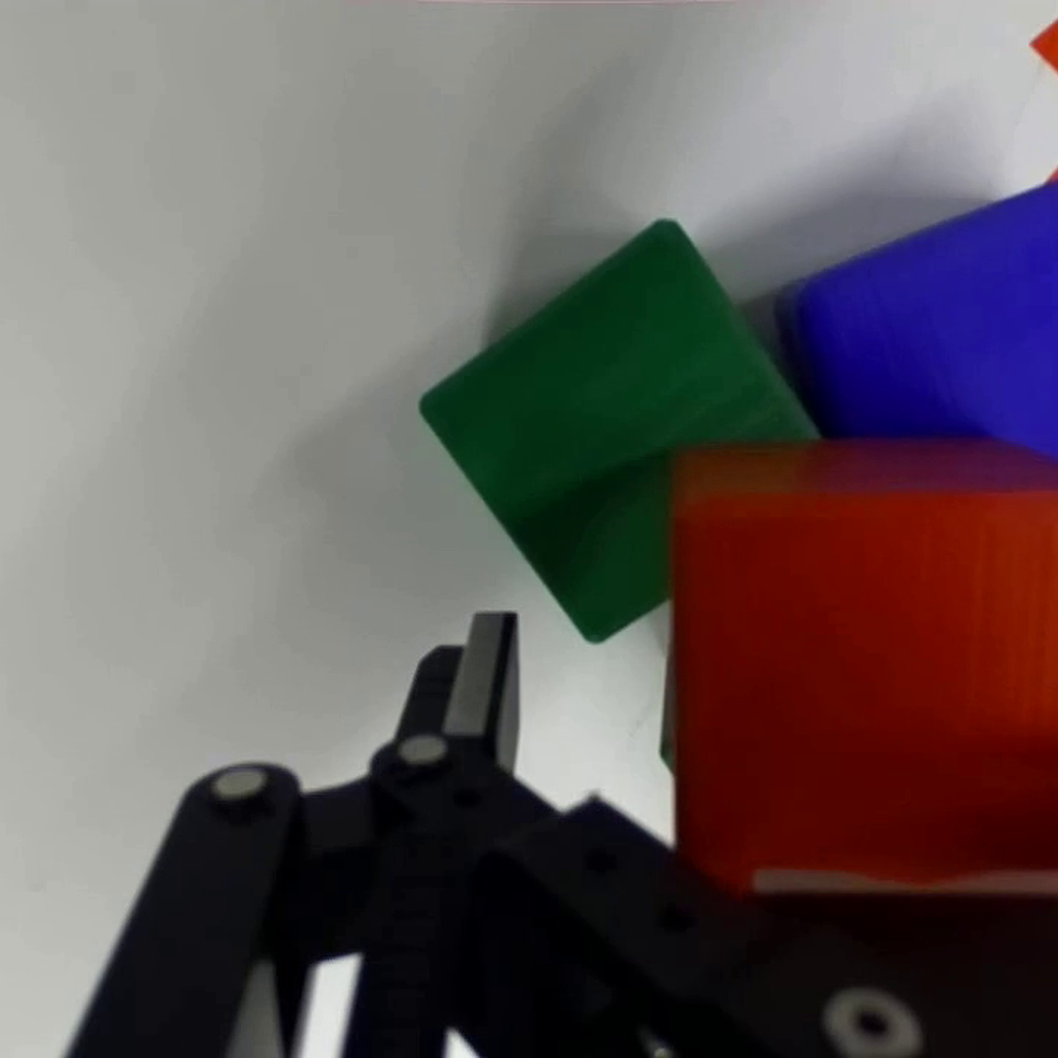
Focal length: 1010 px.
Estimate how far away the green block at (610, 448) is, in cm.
15.7
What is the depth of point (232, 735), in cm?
23.0
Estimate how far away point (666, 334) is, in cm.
15.2
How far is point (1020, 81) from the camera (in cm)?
18.6
